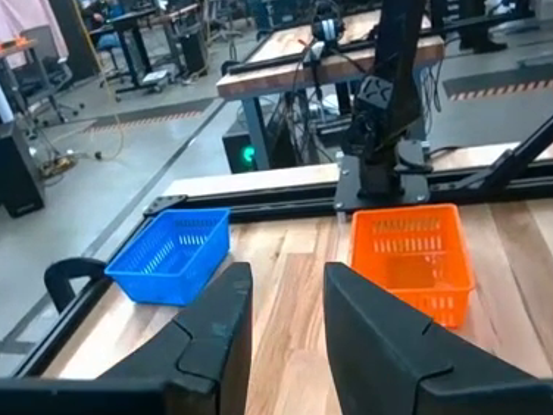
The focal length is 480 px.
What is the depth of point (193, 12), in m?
5.498
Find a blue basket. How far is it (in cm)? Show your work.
Pixel: (169, 255)
Endpoints: (131, 299), (223, 208)
Apparent size = √((223 − 131)² + (299 − 208)²) = 129 px
True size ≈ 17.0 cm
Distance = focal length × true size / apparent size = 480 × 17.0 / 129 = 63.3 cm
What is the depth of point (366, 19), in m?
1.978
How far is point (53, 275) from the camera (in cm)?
66.1
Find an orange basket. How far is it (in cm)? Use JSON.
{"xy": [411, 262], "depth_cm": 54.7}
